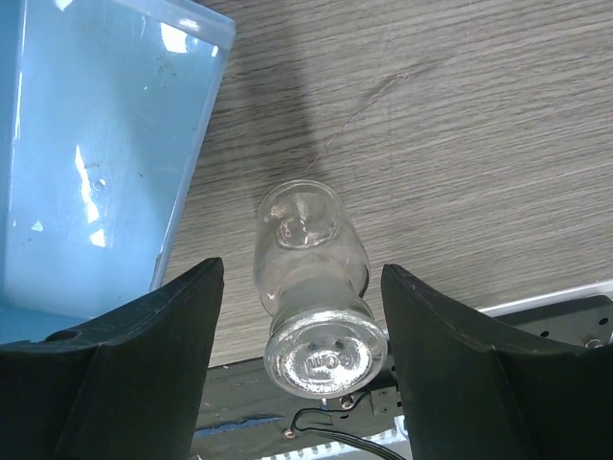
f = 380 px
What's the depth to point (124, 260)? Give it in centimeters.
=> It's about 18.9 centimeters away.
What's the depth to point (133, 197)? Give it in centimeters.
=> It's about 17.3 centimeters away.
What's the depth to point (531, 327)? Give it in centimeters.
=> It's about 23.9 centimeters away.
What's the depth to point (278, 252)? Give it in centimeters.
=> It's about 13.8 centimeters away.
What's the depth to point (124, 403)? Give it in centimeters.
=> It's about 7.1 centimeters away.
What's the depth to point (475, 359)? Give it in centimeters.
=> It's about 6.8 centimeters away.
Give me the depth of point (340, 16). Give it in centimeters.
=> Estimated at 14.7 centimeters.
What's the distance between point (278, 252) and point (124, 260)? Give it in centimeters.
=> 9.6 centimeters
